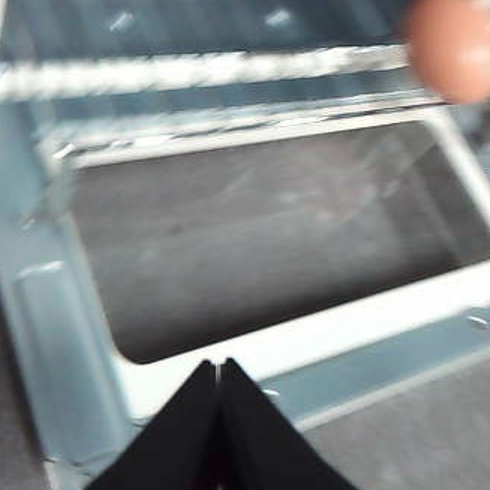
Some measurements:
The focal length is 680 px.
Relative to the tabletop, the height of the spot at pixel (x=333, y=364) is 4 centimeters.
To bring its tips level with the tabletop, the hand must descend 17 centimeters.
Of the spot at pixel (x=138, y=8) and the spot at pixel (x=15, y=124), the spot at pixel (x=15, y=124) is higher.
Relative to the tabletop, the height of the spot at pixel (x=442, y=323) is 4 centimeters.
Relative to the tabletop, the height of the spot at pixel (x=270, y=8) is 2 centimeters.
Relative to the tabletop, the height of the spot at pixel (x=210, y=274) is 0 centimeters.
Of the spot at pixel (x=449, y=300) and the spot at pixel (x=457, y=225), the spot at pixel (x=457, y=225) is lower.
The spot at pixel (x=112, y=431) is 4 centimeters above the tabletop.
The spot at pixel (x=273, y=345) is 4 centimeters above the tabletop.
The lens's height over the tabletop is 28 centimeters.
